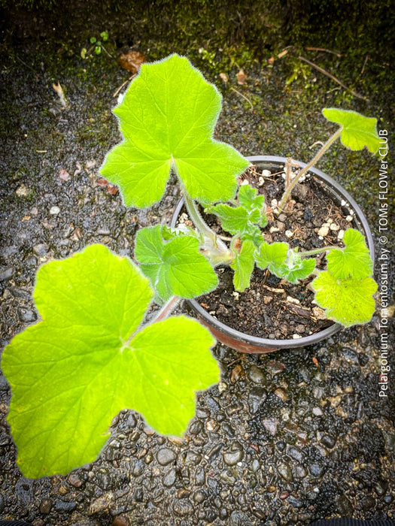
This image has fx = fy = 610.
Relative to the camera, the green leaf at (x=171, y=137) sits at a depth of 30.3 centimetres.
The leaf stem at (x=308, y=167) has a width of 0.3 centimetres.
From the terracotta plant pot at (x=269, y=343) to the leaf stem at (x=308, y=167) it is 10.2 centimetres.
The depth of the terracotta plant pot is 34.6 centimetres.
